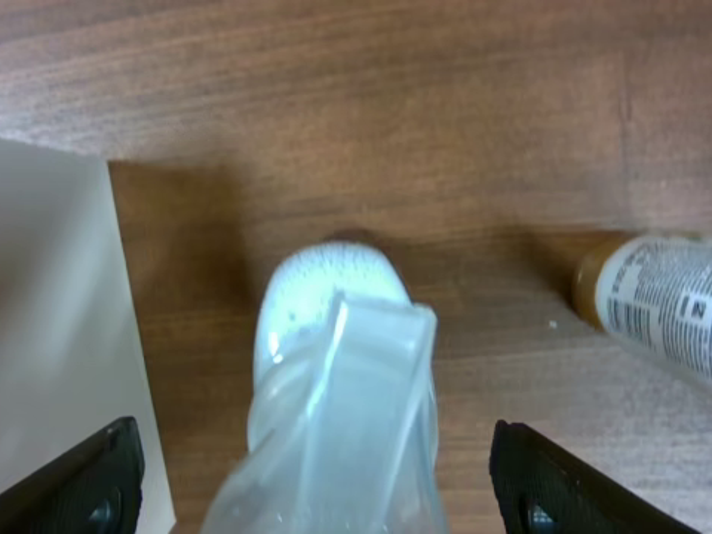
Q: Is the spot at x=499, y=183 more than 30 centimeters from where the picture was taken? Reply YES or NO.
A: NO
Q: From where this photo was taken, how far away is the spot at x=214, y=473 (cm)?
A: approx. 23.5 centimeters
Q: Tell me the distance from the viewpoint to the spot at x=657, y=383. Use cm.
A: approx. 22.3 centimeters
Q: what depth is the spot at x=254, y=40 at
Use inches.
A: approx. 8.4 inches
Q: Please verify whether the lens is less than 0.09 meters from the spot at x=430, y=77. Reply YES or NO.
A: NO
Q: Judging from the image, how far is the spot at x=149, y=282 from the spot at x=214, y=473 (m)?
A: approx. 0.100 meters
